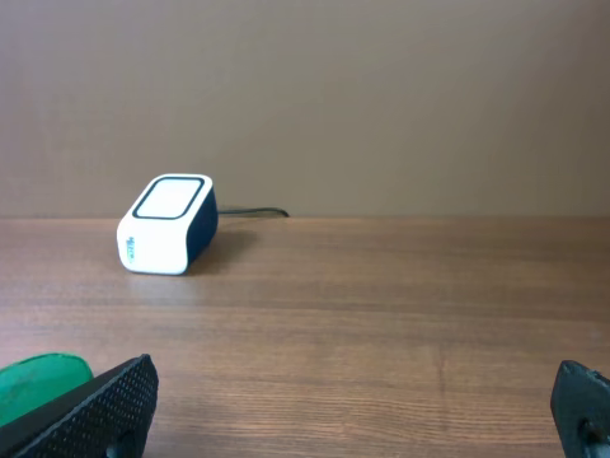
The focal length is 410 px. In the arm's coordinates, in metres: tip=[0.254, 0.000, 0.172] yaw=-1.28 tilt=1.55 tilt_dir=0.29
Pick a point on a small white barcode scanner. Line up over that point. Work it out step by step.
Small white barcode scanner: pixel (168, 227)
Going straight down, the gripper lands: below the image
Offset right in the image ≈ -0.220 m
Offset up in the image ≈ 0.361 m
Image right, in the arm's axes = (cos(yaw), sin(yaw)) = (cos(-1.28), sin(-1.28)) = (0.287, -0.958)
Image up, in the arm's axes = (-sin(yaw), cos(yaw)) = (0.958, 0.287)
Move = offset right · image right + offset up · image up = -0.220 · (0.287, -0.958) + 0.361 · (0.958, 0.287) = (0.283, 0.314) m
Target = tip + move = (0.254, 0.000) + (0.283, 0.314) = (0.537, 0.314) m
Distance to move = √(0.283² + 0.314²) = 0.423 m
Already lined up (within 0.02 m)? 0.423 ≥ 0.02, so no
